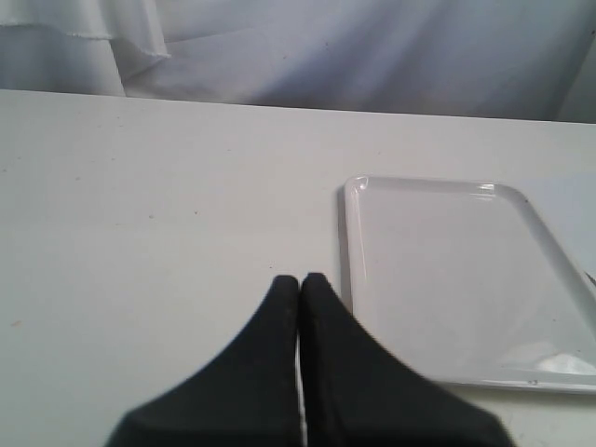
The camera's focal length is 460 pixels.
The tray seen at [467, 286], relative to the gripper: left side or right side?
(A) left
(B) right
(B) right
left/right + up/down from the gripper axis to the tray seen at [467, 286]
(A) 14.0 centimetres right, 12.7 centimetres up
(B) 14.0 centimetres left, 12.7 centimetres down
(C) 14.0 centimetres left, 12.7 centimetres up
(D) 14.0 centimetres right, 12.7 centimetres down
(D) 14.0 centimetres right, 12.7 centimetres down
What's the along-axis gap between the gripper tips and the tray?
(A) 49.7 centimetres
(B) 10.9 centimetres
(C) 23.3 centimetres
(C) 23.3 centimetres
